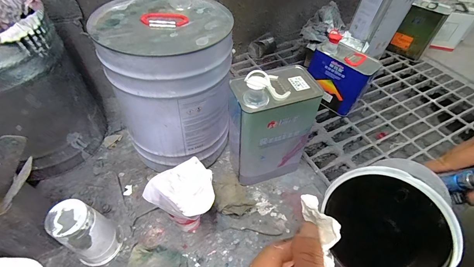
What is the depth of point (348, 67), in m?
0.716
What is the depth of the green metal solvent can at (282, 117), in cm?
57.1
